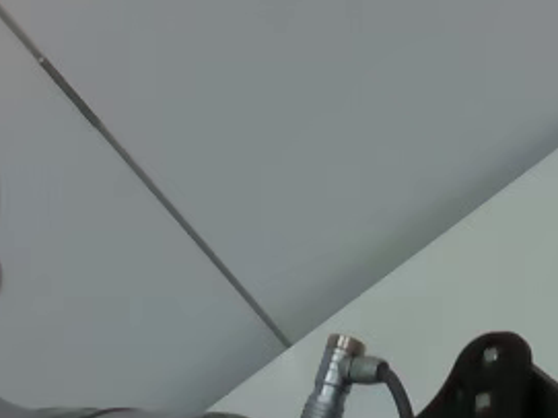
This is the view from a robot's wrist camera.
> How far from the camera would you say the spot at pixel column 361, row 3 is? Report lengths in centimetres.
Approximately 63.4 centimetres
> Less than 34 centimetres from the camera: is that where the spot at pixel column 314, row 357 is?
Nope
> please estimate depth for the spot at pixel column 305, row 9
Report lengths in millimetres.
Approximately 627 millimetres
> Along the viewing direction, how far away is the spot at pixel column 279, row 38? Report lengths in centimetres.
Approximately 63.0 centimetres
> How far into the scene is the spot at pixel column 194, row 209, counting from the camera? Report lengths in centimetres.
Approximately 65.4 centimetres
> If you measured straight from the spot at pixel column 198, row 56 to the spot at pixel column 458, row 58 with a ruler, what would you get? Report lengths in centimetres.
Approximately 14.1 centimetres
